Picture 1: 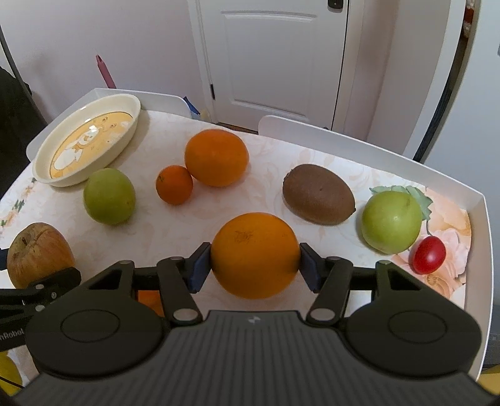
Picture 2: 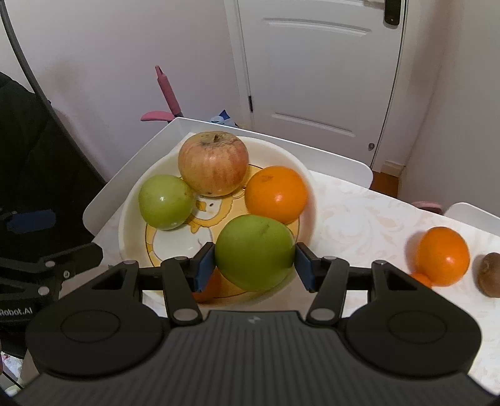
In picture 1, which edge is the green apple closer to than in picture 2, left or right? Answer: right
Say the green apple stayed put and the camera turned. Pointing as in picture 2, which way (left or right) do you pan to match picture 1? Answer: left
